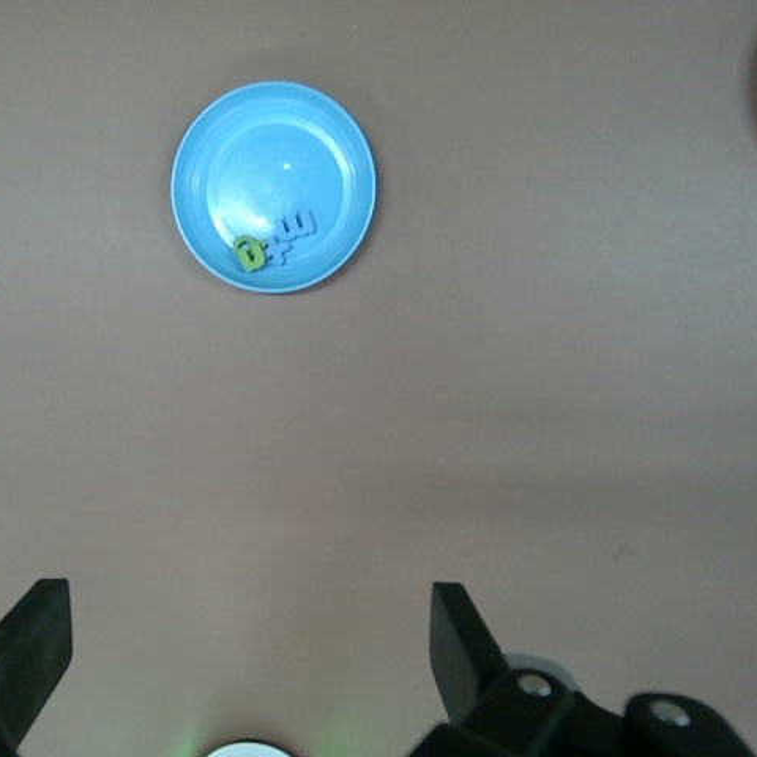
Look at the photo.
Query: Is the blue plate at (253, 158) slimmer than 30 cm? (Y/N)
Result: Y
Query: Camera directions only: what left/right, up/down and forward/back move takes the green letter at (249, 249) to the blue plate at (253, 158)? I need it in centimeters. Use signs: + is right and up and forward.
Result: (0.3, 9.1, -0.1)
